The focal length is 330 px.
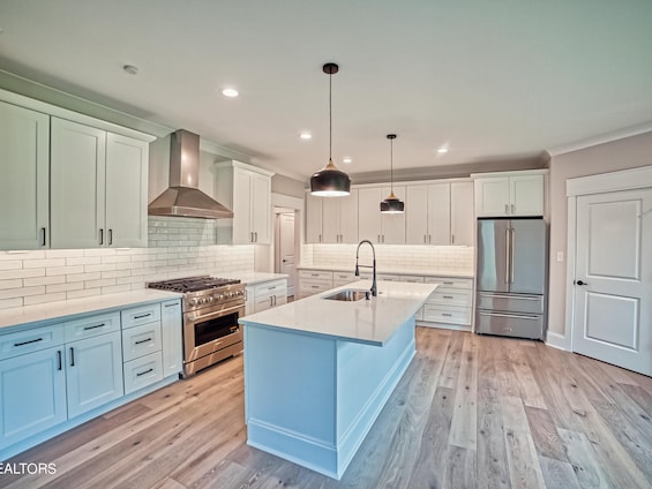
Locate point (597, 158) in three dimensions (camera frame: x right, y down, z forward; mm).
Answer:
(3181, -1009, 3934)

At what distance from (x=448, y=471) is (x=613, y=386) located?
236 cm

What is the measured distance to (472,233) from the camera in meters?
5.21

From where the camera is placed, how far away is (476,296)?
4.93 metres

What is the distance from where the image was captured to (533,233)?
4572mm

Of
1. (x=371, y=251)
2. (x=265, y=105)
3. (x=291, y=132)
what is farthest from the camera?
(x=371, y=251)

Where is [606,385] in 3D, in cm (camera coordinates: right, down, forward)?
(274, 138, 327)

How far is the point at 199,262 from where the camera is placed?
413cm

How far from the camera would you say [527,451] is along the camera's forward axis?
2244 millimetres

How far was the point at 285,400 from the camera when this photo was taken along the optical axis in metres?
2.17

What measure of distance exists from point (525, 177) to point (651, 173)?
1.43 metres

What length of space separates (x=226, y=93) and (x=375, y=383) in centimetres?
266

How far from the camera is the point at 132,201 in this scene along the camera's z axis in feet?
9.93

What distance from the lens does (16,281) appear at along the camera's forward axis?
2531 millimetres

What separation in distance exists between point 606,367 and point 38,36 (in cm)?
578

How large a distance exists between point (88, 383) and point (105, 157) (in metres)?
1.83

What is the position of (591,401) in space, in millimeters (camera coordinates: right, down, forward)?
(2330, 1384, 2940)

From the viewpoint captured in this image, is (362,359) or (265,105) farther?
(265,105)

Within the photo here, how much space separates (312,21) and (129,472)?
2.85 meters

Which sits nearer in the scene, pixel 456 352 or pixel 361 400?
pixel 361 400

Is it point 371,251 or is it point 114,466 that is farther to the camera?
point 371,251

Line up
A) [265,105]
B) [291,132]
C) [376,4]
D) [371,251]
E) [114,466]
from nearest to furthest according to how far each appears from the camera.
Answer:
[376,4], [114,466], [265,105], [291,132], [371,251]

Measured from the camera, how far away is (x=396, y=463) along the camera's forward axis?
6.94 feet
